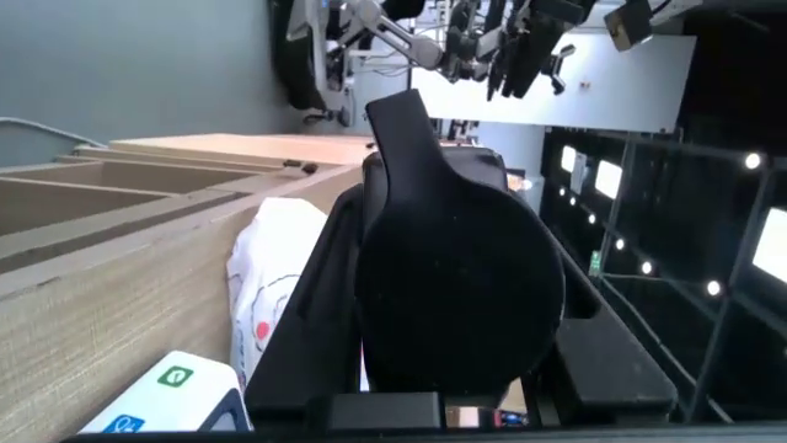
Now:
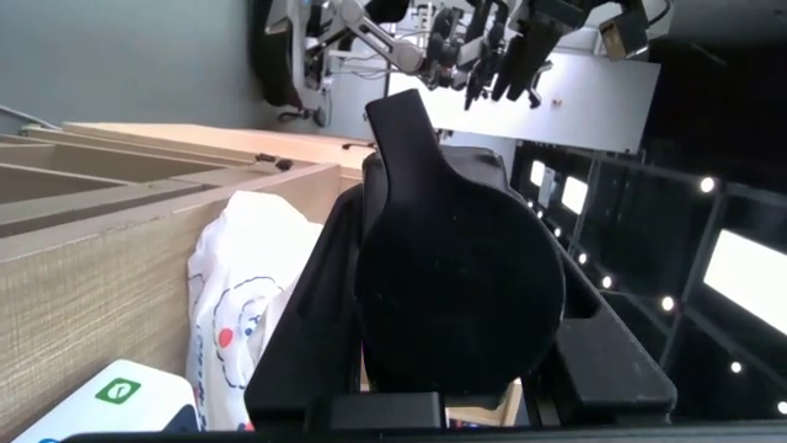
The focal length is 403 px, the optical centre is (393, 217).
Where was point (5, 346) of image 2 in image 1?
[87, 338]
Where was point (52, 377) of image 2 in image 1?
[122, 365]
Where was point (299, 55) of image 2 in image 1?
[320, 59]
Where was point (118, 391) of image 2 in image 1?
[175, 377]
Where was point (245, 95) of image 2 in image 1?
[271, 101]
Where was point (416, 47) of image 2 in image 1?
[434, 41]
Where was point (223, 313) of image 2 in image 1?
[259, 308]
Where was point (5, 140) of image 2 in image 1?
[61, 161]
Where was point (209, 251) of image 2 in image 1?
[244, 254]
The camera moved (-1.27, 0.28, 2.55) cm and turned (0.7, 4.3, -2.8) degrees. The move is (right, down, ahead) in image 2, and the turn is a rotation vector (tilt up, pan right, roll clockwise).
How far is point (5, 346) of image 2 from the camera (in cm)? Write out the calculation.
In image 1: (87, 338)
Lens distortion: small
Without the rotation = (87, 338) rotated by (-0.7, -4.3, 2.8) degrees = (29, 334)
Disparity in x = 29 - 5 = 24 px
Pixels from centre = 29 - 393 = -364 px
Depth = (focal length × move right - pixels from centre × move ahead) / disparity = (403 × (-1.27) - (-364) × 2.55) / 24 = (-511.81 - (-928.2)) / 24 = 416.39 / 24 = 17.3 cm
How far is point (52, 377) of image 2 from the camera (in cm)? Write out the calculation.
In image 1: (122, 365)
Lens distortion: small
Without the rotation = (122, 365) rotated by (-0.7, -4.3, 2.8) degrees = (67, 364)
Disparity in x = 67 - 52 = 15 px
Pixels from centre = 67 - 393 = -326 px
Depth = (focal length × move right - pixels from centre × move ahead) / disparity = (403 × (-1.27) - (-326) × 2.55) / 15 = (-511.81 - (-831.3)) / 15 = 319.49 / 15 = 21.3 cm
